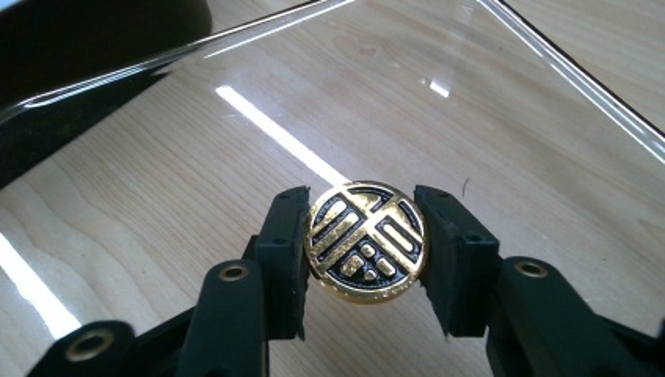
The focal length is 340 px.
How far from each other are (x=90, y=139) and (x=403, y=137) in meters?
0.165

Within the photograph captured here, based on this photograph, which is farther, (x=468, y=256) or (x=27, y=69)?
(x=27, y=69)

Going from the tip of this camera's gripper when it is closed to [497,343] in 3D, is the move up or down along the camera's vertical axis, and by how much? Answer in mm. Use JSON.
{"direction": "down", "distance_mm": 24}

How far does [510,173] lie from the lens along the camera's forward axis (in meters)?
0.162

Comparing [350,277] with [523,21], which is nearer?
[350,277]

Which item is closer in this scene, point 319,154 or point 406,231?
point 406,231

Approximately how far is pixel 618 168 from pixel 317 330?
0.523 feet

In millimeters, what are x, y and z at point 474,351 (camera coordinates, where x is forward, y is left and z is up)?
(128, -54, -61)

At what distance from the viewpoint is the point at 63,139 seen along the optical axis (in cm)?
17.5

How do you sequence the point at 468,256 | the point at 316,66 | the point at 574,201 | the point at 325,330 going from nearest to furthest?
the point at 468,256 → the point at 325,330 → the point at 574,201 → the point at 316,66

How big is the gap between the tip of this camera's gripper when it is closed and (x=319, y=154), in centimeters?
6.4

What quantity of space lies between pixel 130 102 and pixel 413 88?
15.8cm

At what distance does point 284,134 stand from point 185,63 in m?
0.083

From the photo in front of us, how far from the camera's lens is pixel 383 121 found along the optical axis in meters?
0.178

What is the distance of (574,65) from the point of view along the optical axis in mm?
193

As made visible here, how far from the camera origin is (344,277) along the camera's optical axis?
8.3 cm

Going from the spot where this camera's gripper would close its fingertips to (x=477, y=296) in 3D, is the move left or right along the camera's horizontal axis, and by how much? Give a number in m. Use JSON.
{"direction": "right", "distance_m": 0.022}

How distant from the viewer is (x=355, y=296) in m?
0.081

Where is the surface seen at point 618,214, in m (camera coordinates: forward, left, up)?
(0.151, -0.128, -0.012)

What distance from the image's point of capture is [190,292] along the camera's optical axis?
141 millimetres

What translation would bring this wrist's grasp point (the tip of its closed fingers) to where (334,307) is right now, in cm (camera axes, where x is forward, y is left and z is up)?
(2.4, 0.8, -4.1)

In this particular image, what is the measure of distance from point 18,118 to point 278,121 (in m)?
0.118

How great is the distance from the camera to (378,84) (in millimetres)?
190

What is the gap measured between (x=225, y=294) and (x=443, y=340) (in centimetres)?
10.1

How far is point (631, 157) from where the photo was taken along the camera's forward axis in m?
0.164

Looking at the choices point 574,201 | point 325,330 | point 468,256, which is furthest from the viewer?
point 574,201

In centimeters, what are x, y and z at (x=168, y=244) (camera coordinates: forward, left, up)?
(15.1, 7.3, -2.5)
